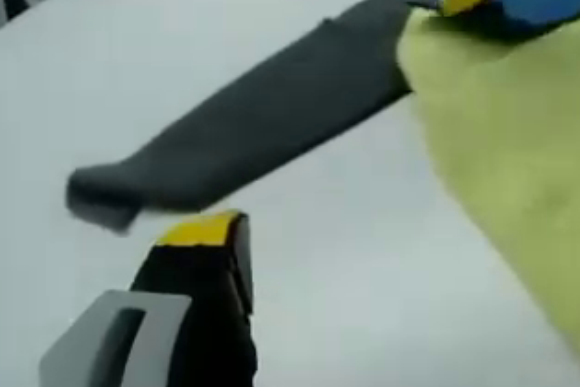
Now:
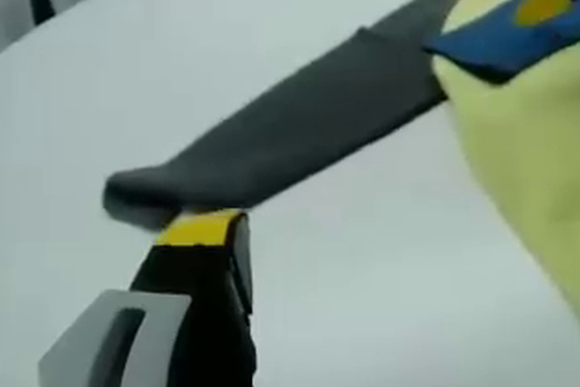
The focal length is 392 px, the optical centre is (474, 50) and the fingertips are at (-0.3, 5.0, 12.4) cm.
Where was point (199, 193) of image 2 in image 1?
[161, 190]
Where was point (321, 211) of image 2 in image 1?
[283, 207]
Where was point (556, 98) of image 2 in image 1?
[521, 91]
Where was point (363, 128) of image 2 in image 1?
[325, 121]
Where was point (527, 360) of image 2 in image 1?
[499, 367]
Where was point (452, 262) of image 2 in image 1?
[416, 263]
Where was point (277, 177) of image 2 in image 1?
[239, 173]
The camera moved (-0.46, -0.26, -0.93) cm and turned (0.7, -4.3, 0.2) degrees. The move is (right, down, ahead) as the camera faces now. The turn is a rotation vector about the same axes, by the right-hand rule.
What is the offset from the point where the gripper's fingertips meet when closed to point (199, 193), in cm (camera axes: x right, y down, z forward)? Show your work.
Same point in image 1: (161, 190)
Lens distortion: too large to triangulate
Depth ≈ 21.6 cm
Right of the camera ≈ -19.8 cm
Down from the camera ≈ 10.3 cm
Offset = (right, down, depth) − fingertips = (-19.8, 10.3, 21.6) − (-0.3, 5.0, 12.4) = (-19.5, 5.3, 9.2) cm
Between the fingers? no
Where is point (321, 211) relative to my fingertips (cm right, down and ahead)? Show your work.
Same point in image 1: (283, 207)
Lens distortion: too large to triangulate
Depth ≈ 21.4 cm
Right of the camera ≈ -9.5 cm
Down from the camera ≈ 9.9 cm
Offset = (right, down, depth) − fingertips = (-9.5, 9.9, 21.4) − (-0.3, 5.0, 12.4) = (-9.2, 4.9, 9.0) cm
Between the fingers? no
